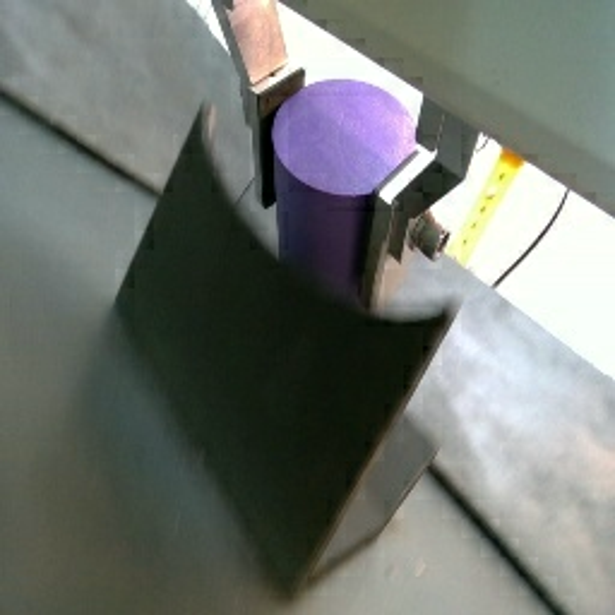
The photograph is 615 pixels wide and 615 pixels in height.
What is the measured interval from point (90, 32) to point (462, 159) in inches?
14.52

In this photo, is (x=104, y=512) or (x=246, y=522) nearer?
(x=104, y=512)

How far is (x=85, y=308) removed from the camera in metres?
0.144

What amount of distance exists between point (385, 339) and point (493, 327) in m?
0.333

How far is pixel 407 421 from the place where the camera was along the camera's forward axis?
7.50 inches

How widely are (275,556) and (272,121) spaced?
0.357 ft

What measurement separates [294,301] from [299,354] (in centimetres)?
1.3

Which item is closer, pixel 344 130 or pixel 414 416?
pixel 344 130

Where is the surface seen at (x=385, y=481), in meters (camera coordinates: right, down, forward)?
(0.040, 0.060, 0.174)

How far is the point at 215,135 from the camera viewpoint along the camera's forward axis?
46.7 cm

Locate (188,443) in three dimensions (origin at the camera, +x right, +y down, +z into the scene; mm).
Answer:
(-38, 34, 127)

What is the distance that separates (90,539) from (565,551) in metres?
0.312

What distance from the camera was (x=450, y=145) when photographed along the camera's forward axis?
93 mm

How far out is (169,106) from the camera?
406mm

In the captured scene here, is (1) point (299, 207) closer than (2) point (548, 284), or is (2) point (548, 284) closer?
(1) point (299, 207)

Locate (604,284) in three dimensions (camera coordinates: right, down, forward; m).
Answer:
(0.418, -0.026, 0.512)

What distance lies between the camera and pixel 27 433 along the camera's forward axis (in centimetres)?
8.7

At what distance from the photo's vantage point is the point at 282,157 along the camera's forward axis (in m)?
0.122

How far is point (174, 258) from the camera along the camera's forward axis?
0.493 feet

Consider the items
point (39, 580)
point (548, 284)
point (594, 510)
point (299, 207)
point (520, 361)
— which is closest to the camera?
point (39, 580)

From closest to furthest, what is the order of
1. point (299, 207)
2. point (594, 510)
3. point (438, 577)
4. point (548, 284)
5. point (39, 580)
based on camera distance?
point (39, 580) → point (299, 207) → point (438, 577) → point (594, 510) → point (548, 284)

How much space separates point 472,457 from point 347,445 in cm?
24.3

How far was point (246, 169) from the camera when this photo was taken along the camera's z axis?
51.8cm
